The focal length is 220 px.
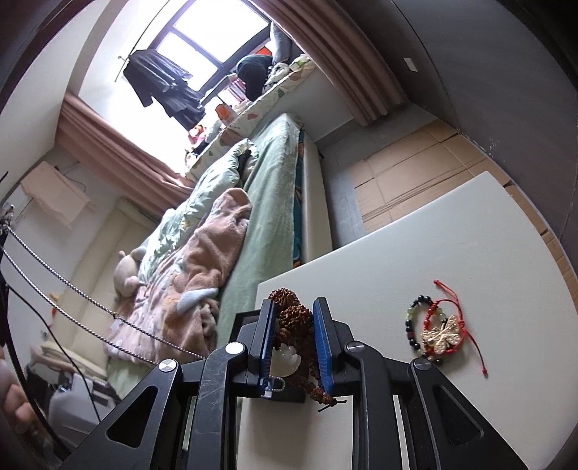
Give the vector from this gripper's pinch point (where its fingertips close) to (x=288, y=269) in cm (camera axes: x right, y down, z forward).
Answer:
(-1.2, 1.3, 40.9)

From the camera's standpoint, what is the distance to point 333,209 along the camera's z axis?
1163mm

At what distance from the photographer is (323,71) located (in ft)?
3.441

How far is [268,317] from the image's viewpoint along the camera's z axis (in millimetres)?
96

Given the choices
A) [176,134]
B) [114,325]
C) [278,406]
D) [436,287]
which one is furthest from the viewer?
[176,134]

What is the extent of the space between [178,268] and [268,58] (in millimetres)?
2019

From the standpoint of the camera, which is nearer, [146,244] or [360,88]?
[360,88]

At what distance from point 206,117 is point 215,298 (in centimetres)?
241.9

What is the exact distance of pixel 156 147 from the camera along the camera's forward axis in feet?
5.827

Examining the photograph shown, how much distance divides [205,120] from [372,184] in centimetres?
213.7

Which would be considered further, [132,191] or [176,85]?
[132,191]

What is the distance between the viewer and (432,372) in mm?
57

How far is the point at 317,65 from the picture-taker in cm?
103.0

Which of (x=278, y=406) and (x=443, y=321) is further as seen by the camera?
(x=278, y=406)

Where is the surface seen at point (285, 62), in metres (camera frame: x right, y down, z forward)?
(-0.056, -1.427, 1.258)

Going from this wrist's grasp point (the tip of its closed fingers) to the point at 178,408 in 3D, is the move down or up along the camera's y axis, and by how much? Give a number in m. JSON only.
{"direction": "down", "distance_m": 0.017}

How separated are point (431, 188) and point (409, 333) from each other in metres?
0.821

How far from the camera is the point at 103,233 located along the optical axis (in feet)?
5.605

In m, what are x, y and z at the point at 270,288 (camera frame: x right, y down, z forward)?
(-0.040, 0.070, 0.395)

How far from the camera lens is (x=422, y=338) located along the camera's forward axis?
0.184 metres

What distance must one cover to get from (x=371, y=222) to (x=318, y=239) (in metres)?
0.310

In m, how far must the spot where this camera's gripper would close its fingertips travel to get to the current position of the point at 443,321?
0.157

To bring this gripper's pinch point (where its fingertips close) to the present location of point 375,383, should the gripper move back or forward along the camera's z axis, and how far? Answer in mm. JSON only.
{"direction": "back", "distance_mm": 72}

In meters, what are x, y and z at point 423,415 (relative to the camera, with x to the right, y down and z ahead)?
(0.038, 0.048, 0.042)

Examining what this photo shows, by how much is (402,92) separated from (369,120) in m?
0.369

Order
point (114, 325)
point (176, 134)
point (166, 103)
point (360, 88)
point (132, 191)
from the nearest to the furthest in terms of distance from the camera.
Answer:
1. point (360, 88)
2. point (114, 325)
3. point (166, 103)
4. point (132, 191)
5. point (176, 134)

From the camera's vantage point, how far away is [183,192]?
1.858 metres
